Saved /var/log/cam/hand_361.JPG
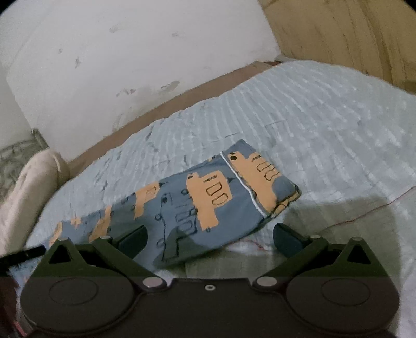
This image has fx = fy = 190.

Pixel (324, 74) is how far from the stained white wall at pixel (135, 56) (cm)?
Approx. 126.2 cm.
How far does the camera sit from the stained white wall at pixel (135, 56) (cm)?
Approx. 108.7 cm.
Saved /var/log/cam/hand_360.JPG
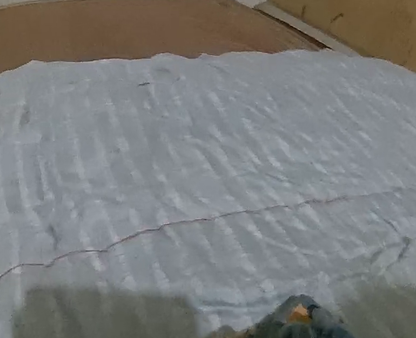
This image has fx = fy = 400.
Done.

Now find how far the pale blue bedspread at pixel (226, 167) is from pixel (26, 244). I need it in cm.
Approx. 15.9 cm.
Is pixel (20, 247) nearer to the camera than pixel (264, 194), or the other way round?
Pixel (20, 247).
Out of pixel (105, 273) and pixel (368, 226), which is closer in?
Pixel (105, 273).
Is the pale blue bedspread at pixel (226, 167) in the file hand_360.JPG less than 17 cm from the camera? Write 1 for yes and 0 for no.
0
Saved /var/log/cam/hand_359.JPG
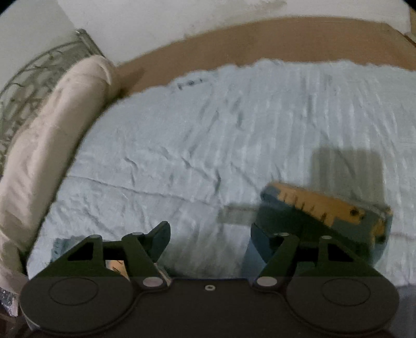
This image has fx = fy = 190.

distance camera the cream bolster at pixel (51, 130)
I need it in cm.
Approx. 46.6 cm.
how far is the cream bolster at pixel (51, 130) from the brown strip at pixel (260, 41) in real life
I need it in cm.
Approx. 80.4 cm.
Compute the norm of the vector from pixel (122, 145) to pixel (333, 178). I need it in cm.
Approx. 40.8 cm.
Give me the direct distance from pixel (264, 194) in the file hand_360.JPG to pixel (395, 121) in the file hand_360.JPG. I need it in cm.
Approx. 24.8 cm.
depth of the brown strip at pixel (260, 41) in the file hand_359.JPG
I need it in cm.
Approx. 58.4 cm.
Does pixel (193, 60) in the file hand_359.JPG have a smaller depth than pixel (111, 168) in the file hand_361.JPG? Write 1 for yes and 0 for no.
0
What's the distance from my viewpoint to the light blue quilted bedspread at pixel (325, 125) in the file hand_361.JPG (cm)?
Approx. 20.8 cm.
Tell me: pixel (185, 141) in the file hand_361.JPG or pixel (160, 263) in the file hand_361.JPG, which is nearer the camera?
Pixel (160, 263) in the file hand_361.JPG.
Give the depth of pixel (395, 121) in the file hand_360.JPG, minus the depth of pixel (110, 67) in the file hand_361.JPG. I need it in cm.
-67.0 cm.
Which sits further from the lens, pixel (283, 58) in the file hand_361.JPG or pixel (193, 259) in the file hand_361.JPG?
Pixel (283, 58) in the file hand_361.JPG.
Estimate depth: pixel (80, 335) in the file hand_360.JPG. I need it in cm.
Approx. 18.7 cm.
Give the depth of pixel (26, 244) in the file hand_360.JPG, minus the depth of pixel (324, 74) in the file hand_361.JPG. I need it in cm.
-7.3 cm.
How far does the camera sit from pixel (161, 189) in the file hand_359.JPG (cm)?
Approx. 28.1 cm.
